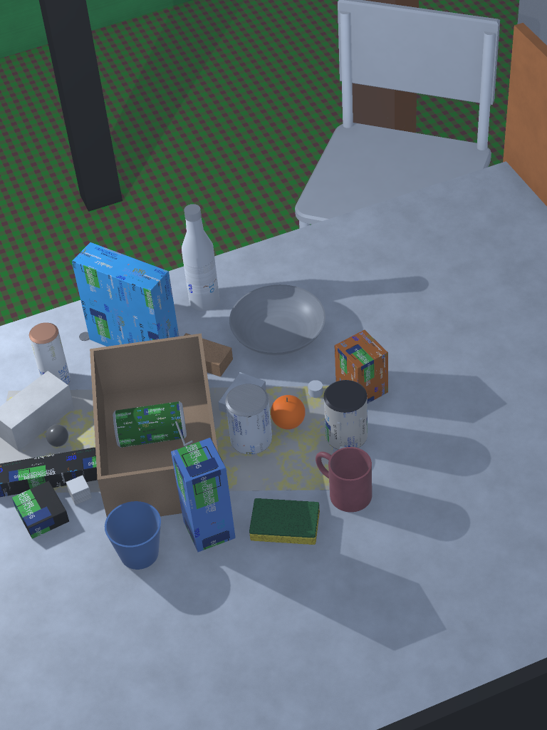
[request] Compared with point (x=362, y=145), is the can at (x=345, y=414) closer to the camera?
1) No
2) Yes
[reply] 2
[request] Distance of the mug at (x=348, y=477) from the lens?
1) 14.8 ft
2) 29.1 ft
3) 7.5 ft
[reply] 3
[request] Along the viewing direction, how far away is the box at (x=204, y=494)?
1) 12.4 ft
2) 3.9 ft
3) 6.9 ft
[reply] 3
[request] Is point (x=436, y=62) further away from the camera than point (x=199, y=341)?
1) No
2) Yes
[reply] 2
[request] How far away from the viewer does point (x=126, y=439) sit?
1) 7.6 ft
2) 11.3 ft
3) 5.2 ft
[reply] 1
